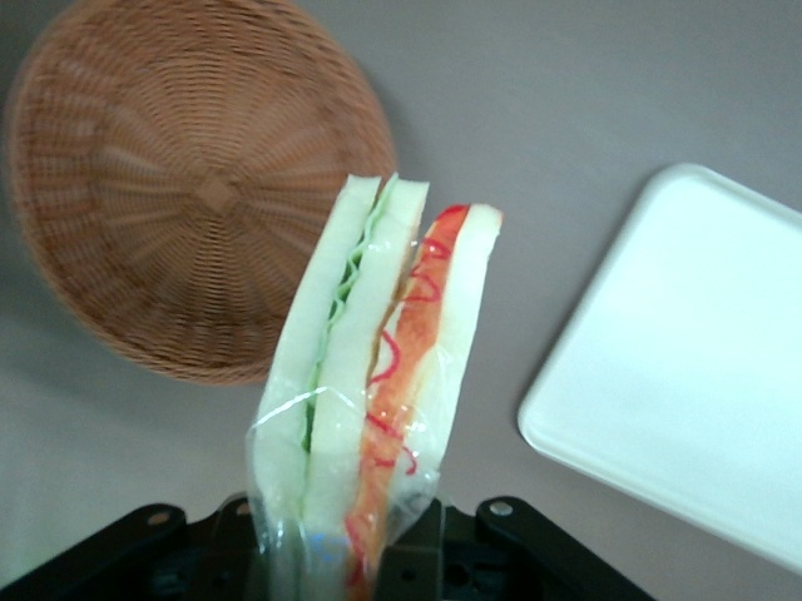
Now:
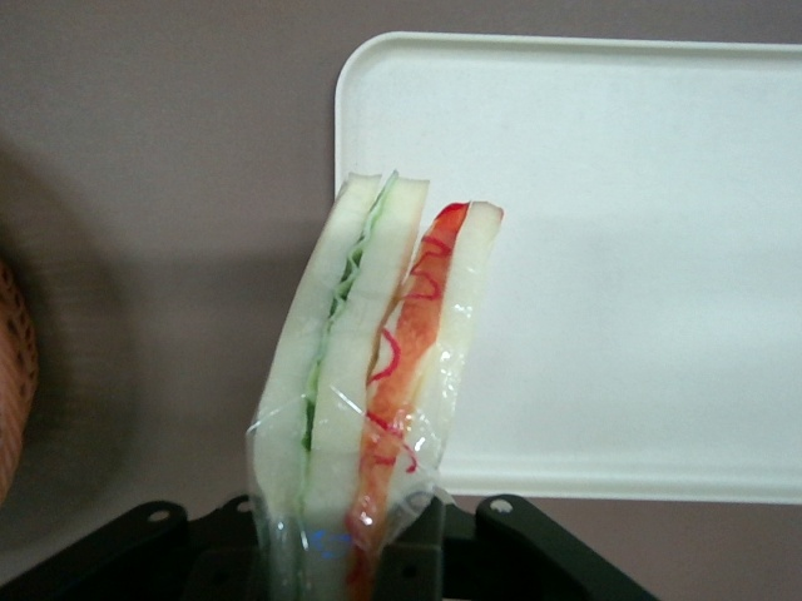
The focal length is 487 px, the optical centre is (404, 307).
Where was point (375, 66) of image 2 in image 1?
[684, 176]
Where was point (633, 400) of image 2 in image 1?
[729, 462]
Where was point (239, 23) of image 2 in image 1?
[612, 108]
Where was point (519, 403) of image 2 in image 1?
[654, 433]
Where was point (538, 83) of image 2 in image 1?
[783, 234]
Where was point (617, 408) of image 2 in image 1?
[715, 463]
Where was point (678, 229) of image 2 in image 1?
out of view
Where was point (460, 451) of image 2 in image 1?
[598, 447]
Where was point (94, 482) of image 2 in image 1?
hidden
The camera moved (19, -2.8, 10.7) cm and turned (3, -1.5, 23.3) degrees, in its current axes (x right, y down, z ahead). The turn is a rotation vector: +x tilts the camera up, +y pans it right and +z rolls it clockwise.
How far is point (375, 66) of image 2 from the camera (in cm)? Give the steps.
Same point in image 1: (684, 176)
Lens distortion: small
Corrected for the turn = (684, 176) rotated by (-3, 1.5, -23.3) degrees = (626, 99)
Disparity in x = 626 - 375 = 251 px
Pixels from centre = 626 - 404 = 222 px
Depth = (focal length * move right - pixels from centre * move ahead) / disparity = (487 * 19 - 222 * 10.7) / 251 = (9253 - 2375.4) / 251 = 6877.6 / 251 = 27.4 cm
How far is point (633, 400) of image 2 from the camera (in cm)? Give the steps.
Same point in image 1: (729, 462)
Lens distortion: small
Corrected for the turn = (729, 462) rotated by (-3, 1.5, -23.3) degrees = (793, 344)
Disparity in x = 793 - 633 = 160 px
Pixels from centre = 793 - 404 = 389 px
Depth = (focal length * move right - pixels from centre * move ahead) / disparity = (487 * 19 - 389 * 10.7) / 160 = (9253 - 4162.3) / 160 = 5090.7 / 160 = 31.8 cm
